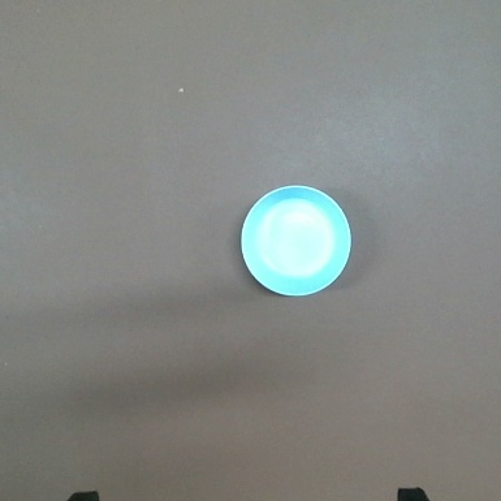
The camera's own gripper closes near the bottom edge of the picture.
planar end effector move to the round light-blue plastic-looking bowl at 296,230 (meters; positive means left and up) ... (-0.030, +0.107)
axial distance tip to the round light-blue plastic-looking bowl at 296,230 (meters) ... 0.435
